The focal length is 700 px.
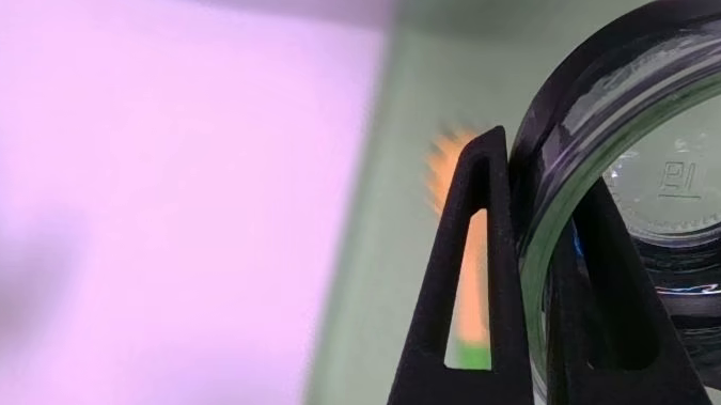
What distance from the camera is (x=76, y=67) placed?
19.45 inches

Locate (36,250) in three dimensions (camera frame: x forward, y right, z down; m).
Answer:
(0.502, -0.215, 0.032)

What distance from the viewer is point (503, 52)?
1.098 feet

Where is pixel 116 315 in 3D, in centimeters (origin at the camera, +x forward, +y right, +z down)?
(46.0, -15.0, 7.0)

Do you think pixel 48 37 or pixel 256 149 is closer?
pixel 256 149

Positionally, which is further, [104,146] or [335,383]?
[104,146]

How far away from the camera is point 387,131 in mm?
366

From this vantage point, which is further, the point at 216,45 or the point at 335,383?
the point at 216,45

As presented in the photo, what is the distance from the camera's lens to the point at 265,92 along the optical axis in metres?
0.410

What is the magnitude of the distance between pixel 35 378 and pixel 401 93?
0.320 m

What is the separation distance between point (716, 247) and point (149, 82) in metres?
0.400

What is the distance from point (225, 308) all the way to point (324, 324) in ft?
0.228

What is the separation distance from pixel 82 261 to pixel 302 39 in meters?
0.211

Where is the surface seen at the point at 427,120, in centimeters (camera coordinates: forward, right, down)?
(35.4, 3.5, -4.2)

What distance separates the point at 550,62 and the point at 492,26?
0.036 meters

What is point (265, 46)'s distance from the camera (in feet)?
1.353

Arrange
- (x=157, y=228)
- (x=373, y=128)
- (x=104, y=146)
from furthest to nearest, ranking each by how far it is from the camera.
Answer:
(x=104, y=146) → (x=157, y=228) → (x=373, y=128)

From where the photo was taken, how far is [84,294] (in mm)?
476

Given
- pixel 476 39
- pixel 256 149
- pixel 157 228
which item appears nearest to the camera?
pixel 476 39

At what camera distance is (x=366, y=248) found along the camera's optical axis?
1.208 ft

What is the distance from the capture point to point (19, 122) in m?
0.520

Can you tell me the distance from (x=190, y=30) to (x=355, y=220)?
169 mm

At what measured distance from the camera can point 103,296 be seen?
0.467 m
